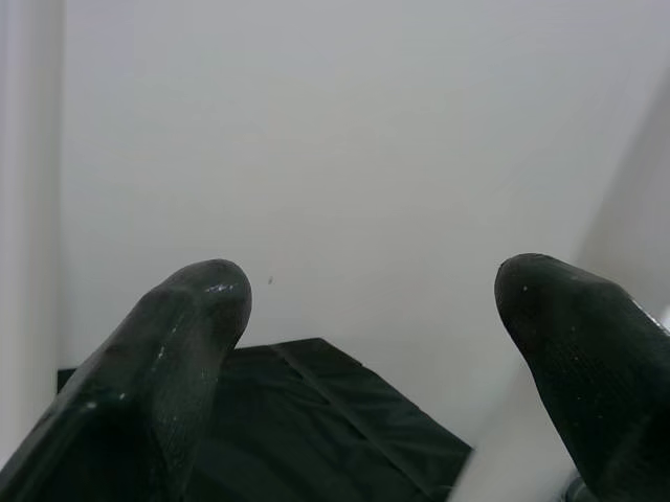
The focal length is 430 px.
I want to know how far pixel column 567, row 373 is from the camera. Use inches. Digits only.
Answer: 2.9
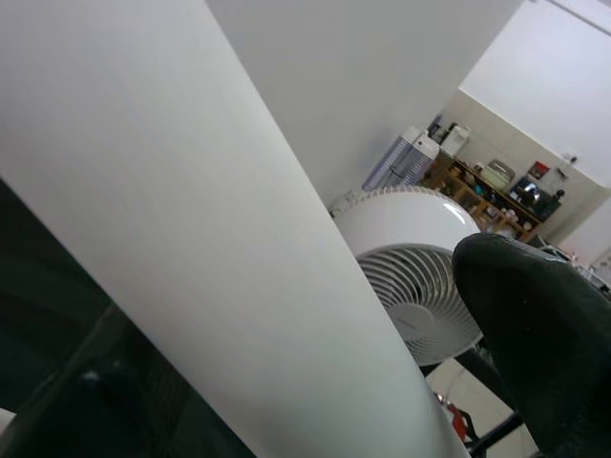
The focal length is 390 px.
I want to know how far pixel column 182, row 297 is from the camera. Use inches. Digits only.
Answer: 2.3
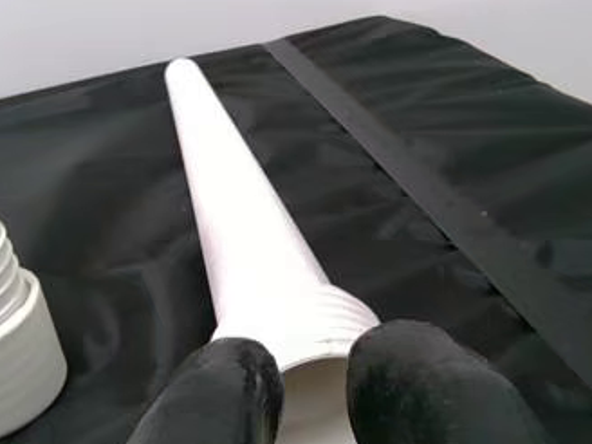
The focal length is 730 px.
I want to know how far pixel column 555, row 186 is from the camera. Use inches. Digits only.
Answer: 11.0
